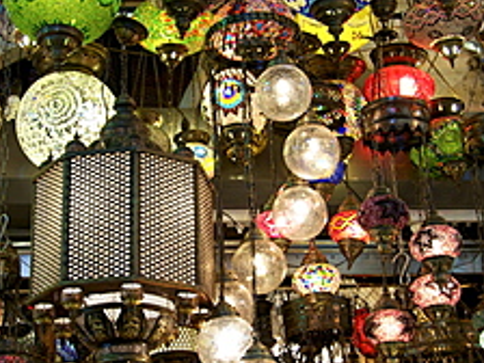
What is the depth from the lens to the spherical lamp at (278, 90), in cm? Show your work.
Edges: (252, 94), (312, 94)
Actual size across the view ≈ 18.8 cm
Apparent size = 312 − 252 = 60 px
Focal length ≈ 1000 px
Distance from the camera = focal length × actual size ÷ apparent size = 1000 × 18.8 ÷ 60 = 313.3 cm
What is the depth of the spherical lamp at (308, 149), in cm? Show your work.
Edges: (312, 122), (312, 182)
Actual size across the view ≈ 20.6 cm
Apparent size = 182 − 122 = 60 px
Distance from the camera = focal length × actual size ÷ apparent size = 1000 × 20.6 ÷ 60 = 343.3 cm
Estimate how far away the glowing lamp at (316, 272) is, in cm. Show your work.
Edges: (313, 244), (313, 294)
Actual size across the view ≈ 22.3 cm
Apparent size = 294 − 244 = 50 px
Distance from the camera = focal length × actual size ÷ apparent size = 1000 × 22.3 ÷ 50 = 446.0 cm
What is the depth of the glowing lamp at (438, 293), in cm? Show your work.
Edges: (409, 291), (461, 291)
Actual size across the view ≈ 24.4 cm
Apparent size = 461 − 409 = 52 px
Distance from the camera = focal length × actual size ÷ apparent size = 1000 × 24.4 ÷ 52 = 469.2 cm
